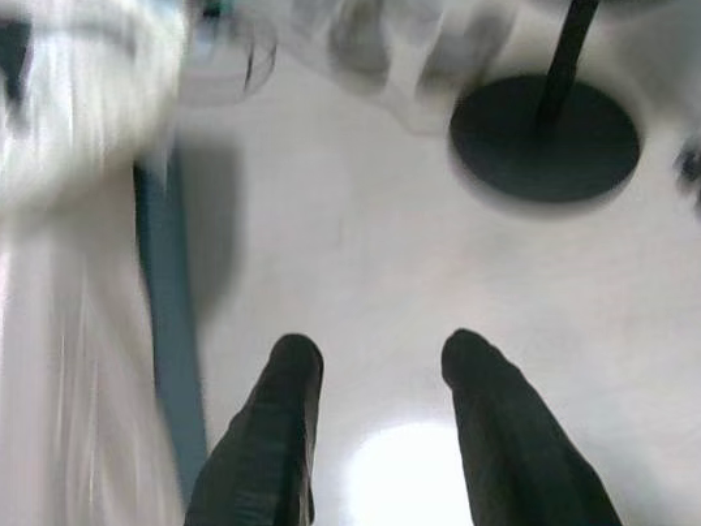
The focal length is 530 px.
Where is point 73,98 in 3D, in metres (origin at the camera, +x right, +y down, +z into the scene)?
(-0.235, -0.140, 0.449)

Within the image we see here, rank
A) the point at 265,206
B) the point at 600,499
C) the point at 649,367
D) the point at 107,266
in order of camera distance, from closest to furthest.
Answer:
the point at 600,499 < the point at 107,266 < the point at 649,367 < the point at 265,206

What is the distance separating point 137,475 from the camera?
476 millimetres

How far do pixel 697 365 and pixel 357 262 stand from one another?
0.526 m

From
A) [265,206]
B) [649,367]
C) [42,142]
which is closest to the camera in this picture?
[42,142]

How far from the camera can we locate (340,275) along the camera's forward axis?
873mm

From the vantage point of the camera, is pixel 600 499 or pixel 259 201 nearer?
pixel 600 499

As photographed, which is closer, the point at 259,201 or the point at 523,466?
the point at 523,466

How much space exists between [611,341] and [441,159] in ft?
1.369

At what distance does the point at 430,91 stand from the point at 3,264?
2.744ft

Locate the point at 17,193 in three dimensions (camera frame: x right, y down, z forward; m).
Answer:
(-0.266, -0.056, 0.420)

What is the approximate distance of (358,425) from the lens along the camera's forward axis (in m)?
0.759

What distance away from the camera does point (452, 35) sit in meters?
1.080

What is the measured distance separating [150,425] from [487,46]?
3.064ft

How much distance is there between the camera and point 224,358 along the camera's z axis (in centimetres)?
82.8

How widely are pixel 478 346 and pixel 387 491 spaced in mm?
689

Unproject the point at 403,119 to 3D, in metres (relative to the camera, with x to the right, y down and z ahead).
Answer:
(0.101, -0.275, 1.026)

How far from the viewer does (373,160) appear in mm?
984

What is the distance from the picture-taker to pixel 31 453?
37.2 cm

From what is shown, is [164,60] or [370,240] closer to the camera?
[164,60]

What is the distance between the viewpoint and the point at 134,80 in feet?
1.667

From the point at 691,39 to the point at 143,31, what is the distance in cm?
85.6

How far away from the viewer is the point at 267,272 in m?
0.890
